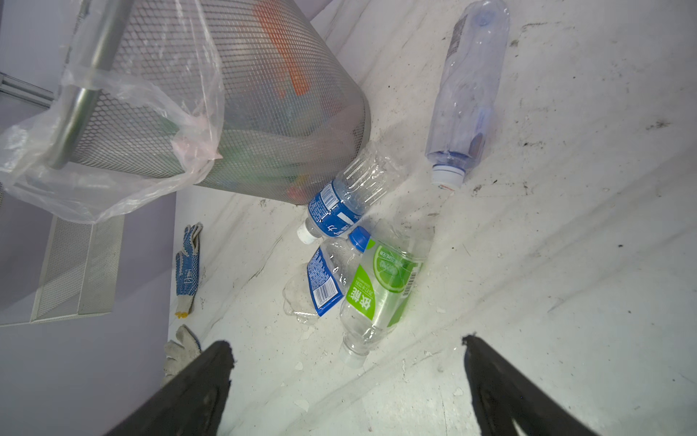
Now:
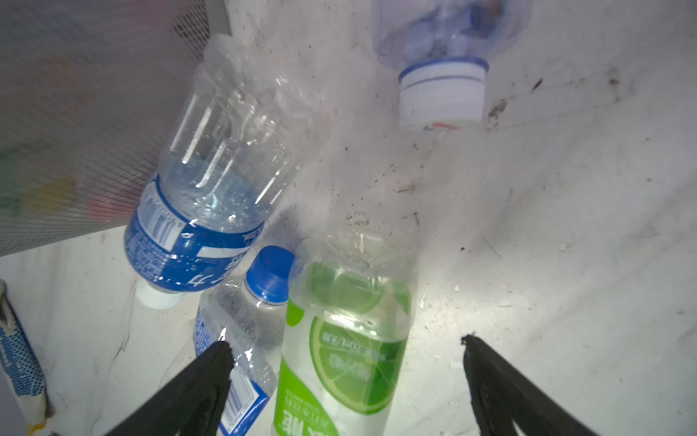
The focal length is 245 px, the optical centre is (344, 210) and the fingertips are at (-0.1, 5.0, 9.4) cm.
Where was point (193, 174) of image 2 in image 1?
[348, 183]
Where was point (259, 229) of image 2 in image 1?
[360, 216]
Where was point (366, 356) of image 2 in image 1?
[395, 263]
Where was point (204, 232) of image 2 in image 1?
[343, 206]
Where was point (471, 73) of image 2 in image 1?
[459, 172]
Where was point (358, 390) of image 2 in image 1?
[388, 278]
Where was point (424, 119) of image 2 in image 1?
[437, 182]
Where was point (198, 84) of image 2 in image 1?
[361, 155]
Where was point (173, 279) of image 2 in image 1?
[324, 223]
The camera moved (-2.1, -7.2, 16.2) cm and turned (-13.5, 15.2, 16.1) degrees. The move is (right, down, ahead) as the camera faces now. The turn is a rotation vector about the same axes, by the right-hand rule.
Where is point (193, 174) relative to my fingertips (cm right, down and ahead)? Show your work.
Same point in image 1: (348, 183)
Lens distortion: small
Without the rotation = (348, 183) rotated by (13.5, -15.2, -16.1) degrees = (263, 130)
Shift in x = 263 - 193 = 70 px
Pixels from centre = 263 - 344 = -81 px
Depth = (focal length * move right - pixels from centre * move ahead) / shift = (245 * (-2.1) - (-81) * 16.2) / 70 = (-514.5 - (-1312.2)) / 70 = 797.7 / 70 = 11.4 cm
Right of the camera = (x - centre x) * depth / focal length = (193 - 344) * 11.4 / 245 = -7.0 cm
Down from the camera = (y - centre y) * depth / focal length = (174 - 210) * 11.4 / 245 = -1.7 cm
Offset = (right, down, depth) - fingertips = (-7.0, -1.7, 11.4) - (-0.1, 5.0, 9.4) = (-6.9, -6.7, 2.0) cm
Between the fingers? no
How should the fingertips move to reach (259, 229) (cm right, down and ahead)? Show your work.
Same point in image 1: (360, 216)
Lens distortion: small
Without the rotation = (360, 216) rotated by (13.5, -15.2, -16.1) degrees = (287, 162)
Shift in y = 162 - 229 = -67 px
Pixels from centre = 162 - 210 = -48 px
Depth = (focal length * move down - pixels from centre * move ahead) / shift = (245 * (-7.2) - (-48) * 16.2) / (-67) = (-1764 - (-777.6)) / (-67) = -986.4 / (-67) = 14.7 cm
Right of the camera = (x - centre x) * depth / focal length = (259 - 344) * 14.7 / 245 = -5.1 cm
Down from the camera = (y - centre y) * depth / focal length = (229 - 210) * 14.7 / 245 = 1.1 cm
Offset = (right, down, depth) - fingertips = (-5.1, 1.1, 14.7) - (-0.1, 5.0, 9.4) = (-5.0, -3.9, 5.3) cm
Between the fingers? no
